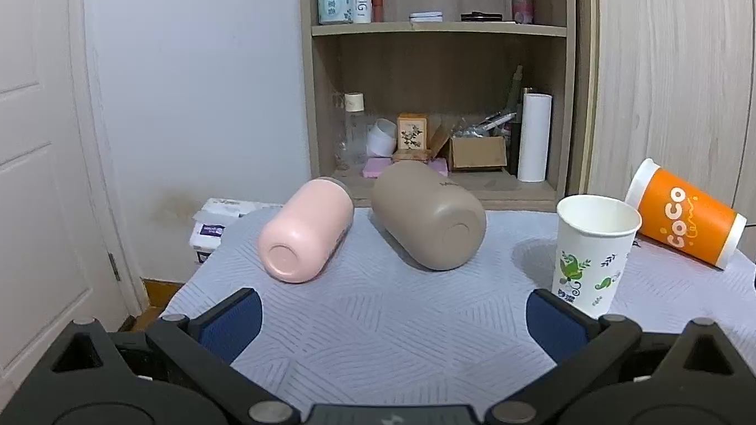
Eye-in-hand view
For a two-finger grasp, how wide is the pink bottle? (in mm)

It's about 58 mm across.

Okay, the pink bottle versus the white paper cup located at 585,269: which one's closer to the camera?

The white paper cup is nearer.

